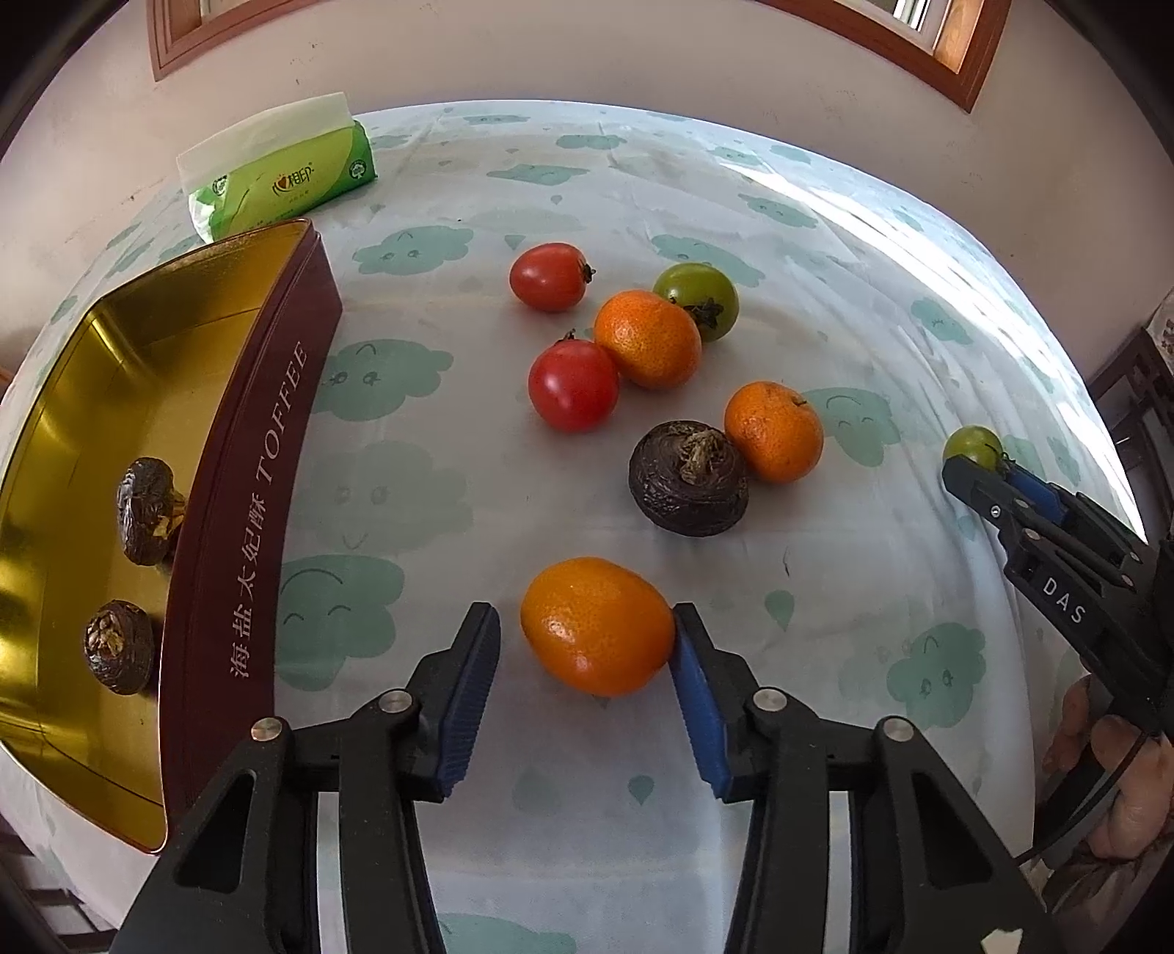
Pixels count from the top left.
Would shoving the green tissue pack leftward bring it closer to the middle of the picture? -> no
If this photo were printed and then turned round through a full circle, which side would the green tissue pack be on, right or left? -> left
